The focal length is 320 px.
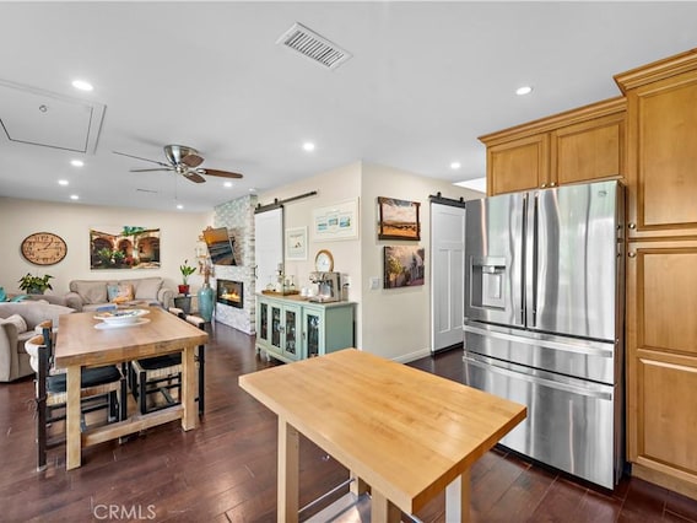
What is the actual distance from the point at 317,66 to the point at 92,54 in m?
1.25

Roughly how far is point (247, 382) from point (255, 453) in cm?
125

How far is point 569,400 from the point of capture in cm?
203

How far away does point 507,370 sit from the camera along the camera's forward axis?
2330 millimetres

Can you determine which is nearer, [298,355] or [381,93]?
[381,93]

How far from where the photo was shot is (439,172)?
4274 mm

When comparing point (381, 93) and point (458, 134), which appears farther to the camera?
point (458, 134)

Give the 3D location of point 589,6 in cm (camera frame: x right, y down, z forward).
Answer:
(110, -116, 146)

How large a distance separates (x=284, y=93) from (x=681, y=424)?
318 centimetres

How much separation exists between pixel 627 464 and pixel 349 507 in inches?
72.3

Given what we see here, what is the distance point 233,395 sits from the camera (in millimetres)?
3318

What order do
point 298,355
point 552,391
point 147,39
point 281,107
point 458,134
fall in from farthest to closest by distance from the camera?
1. point 298,355
2. point 458,134
3. point 281,107
4. point 552,391
5. point 147,39

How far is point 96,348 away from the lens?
224cm

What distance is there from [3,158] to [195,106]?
2969mm

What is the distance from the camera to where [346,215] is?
3.97 m

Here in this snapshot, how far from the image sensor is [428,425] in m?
1.08

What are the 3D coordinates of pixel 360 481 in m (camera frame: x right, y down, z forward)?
(0.07, 1.26, 1.85)

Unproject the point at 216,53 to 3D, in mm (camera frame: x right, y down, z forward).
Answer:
(-738, -1166, 1830)

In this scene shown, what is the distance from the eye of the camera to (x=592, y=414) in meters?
1.95

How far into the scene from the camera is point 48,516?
178 cm

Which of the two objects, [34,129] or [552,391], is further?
[34,129]

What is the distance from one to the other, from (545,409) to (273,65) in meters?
2.79

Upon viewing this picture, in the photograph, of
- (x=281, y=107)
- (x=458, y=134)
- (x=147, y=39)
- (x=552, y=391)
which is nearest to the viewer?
(x=147, y=39)
